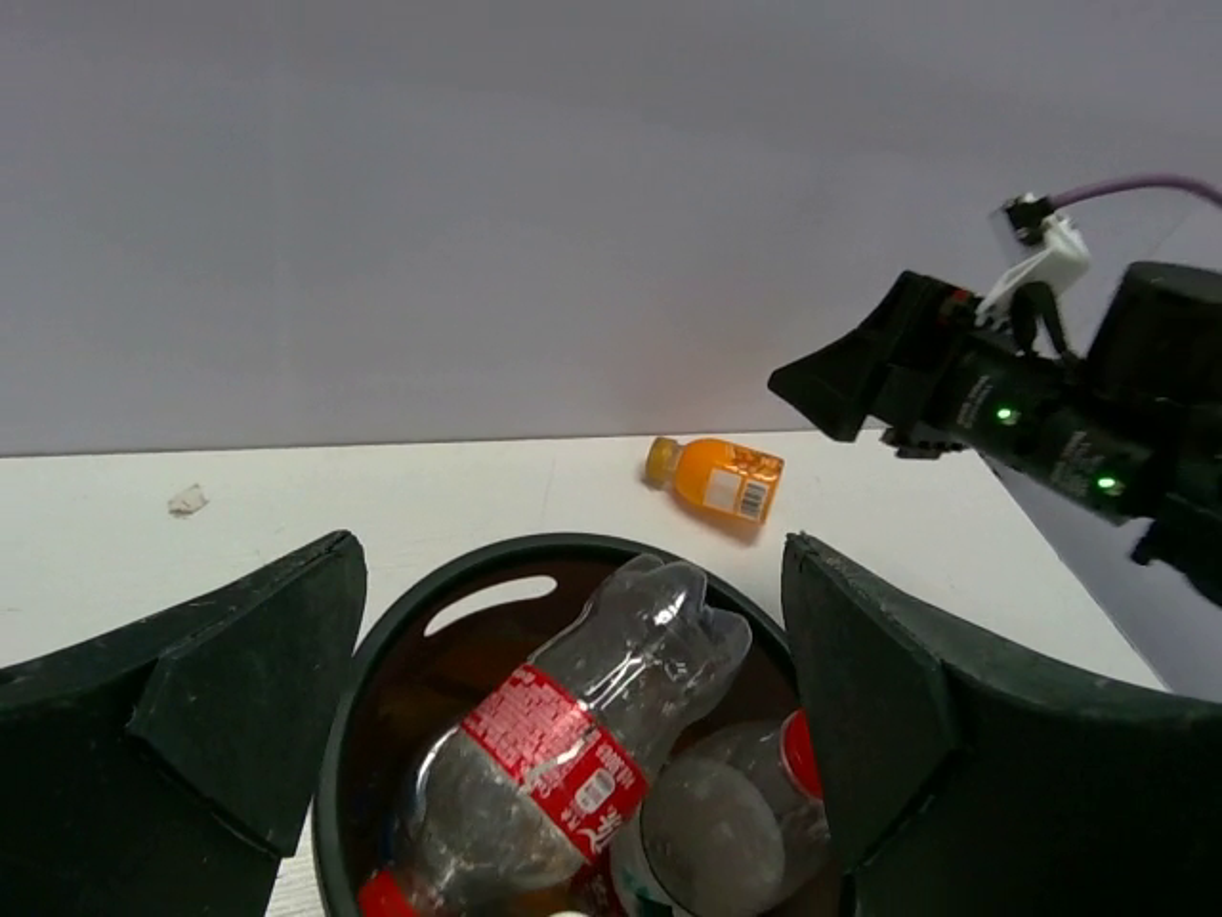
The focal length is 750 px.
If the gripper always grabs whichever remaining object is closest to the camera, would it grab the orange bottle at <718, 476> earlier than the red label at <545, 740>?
no
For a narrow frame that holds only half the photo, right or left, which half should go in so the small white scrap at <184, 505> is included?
left
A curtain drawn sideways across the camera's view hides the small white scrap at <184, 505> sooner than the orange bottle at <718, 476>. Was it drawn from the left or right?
left
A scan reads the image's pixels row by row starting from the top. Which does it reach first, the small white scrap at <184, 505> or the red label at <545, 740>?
the small white scrap
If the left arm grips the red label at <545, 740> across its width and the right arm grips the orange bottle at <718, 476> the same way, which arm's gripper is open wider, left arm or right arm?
right arm
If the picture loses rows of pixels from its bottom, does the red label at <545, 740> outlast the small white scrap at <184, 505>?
no
